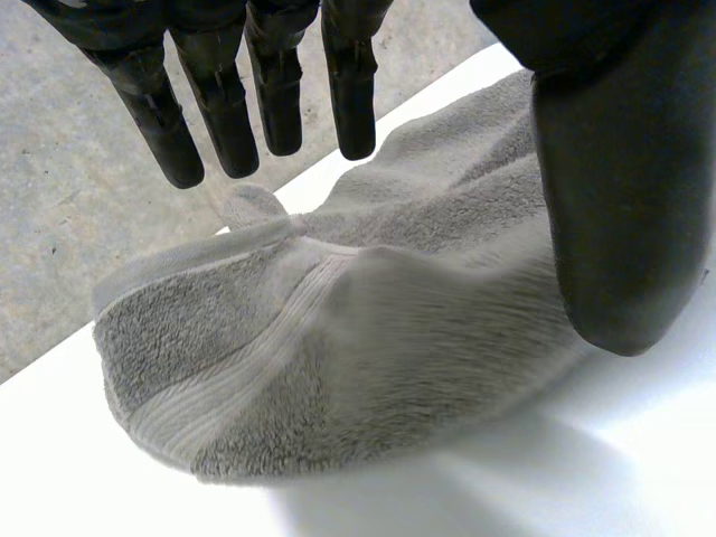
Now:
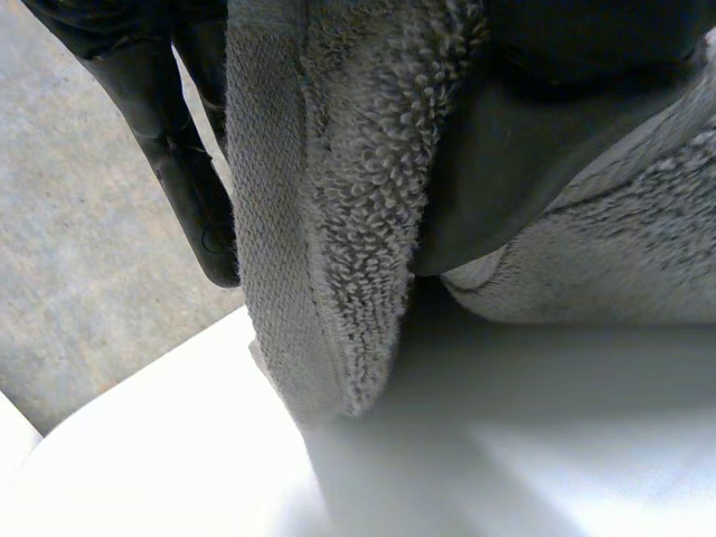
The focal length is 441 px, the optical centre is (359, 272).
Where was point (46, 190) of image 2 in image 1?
out of view
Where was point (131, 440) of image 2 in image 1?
out of view
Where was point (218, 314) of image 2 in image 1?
[32, 356]
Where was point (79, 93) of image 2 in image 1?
out of view
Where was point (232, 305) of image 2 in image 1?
[48, 344]
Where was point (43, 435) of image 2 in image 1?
out of view
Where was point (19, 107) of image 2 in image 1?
out of view
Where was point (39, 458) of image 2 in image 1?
out of view
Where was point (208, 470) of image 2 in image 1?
out of view
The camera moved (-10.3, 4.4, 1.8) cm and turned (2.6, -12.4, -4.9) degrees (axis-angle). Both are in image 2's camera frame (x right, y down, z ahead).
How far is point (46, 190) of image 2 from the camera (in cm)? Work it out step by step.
In image 1: out of view, so can't triangulate
Depth by eye ≈ 52.3 cm
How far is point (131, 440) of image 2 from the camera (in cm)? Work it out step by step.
In image 1: out of view, so can't triangulate
Depth by eye ≈ 37.3 cm
